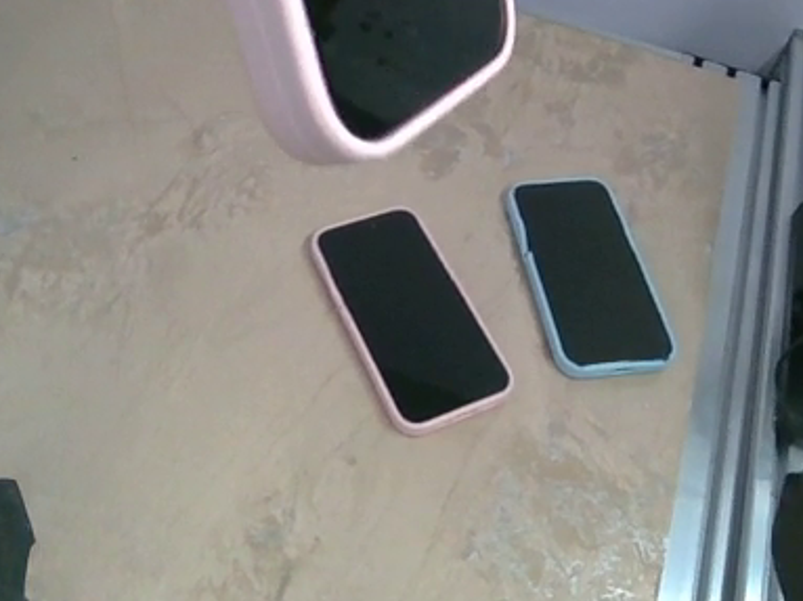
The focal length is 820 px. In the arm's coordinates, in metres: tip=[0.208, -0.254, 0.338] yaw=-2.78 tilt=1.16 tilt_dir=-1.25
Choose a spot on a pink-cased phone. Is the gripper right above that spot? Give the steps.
Pink-cased phone: pixel (458, 415)
Spot straight below the gripper: below the image
Error right in the image ≈ 0.058 m
Error up in the image ≈ 0.185 m
Image right, in the arm's axes = (cos(yaw), sin(yaw)) = (cos(-2.78), sin(-2.78)) = (-0.935, -0.354)
Image up, in the arm's axes = (-sin(yaw), cos(yaw)) = (0.354, -0.935)
Move = error right × image right + error up × image up = 0.058 × (-0.935, -0.354) + 0.185 × (0.354, -0.935) = (0.011, -0.194) m
New position = tip + move = (0.208, -0.254) + (0.011, -0.194) = (0.219, -0.448) m
Distance to move = √(0.011² + (-0.194)²) = 0.194 m
Lined up (within 0.02 m)? 0.194 ≥ 0.02, so no
